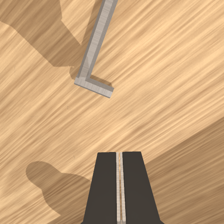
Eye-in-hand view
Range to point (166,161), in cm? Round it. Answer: 17
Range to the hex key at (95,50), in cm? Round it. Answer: 13
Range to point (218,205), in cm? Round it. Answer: 19
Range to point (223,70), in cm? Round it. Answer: 14
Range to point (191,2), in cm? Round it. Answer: 12
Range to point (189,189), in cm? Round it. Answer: 18
